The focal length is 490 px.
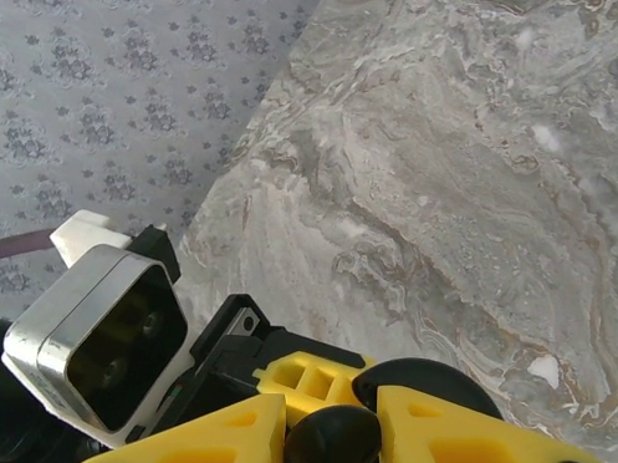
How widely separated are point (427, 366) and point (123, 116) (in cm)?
61.8

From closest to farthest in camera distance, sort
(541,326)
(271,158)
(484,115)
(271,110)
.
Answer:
(541,326) → (484,115) → (271,158) → (271,110)

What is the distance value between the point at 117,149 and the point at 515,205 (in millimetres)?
522

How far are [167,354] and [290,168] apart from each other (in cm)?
44.8

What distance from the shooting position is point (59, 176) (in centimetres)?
63.9

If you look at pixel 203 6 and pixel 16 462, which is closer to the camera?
pixel 16 462

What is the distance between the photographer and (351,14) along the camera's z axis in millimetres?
637

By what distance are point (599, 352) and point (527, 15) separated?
1.005 feet

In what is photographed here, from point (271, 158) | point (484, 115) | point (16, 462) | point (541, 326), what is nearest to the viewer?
point (16, 462)

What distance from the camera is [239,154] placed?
2.288 ft

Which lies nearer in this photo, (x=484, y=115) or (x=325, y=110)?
(x=484, y=115)

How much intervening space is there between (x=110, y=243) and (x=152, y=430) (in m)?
0.068

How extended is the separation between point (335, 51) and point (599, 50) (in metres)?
0.337

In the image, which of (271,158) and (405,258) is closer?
(405,258)

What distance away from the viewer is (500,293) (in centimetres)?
35.6

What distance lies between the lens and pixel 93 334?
5.20 inches

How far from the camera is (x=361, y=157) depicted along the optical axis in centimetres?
51.8

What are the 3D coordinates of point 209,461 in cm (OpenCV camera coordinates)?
(-1.5, 3.4, 7.3)

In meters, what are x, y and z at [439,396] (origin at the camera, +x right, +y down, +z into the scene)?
(0.036, 0.045, 0.132)

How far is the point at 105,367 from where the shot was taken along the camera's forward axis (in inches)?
5.54

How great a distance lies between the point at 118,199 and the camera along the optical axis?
691 mm

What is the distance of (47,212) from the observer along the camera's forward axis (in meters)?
0.646

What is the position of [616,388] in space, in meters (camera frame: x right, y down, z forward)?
(0.184, 0.094, 0.283)
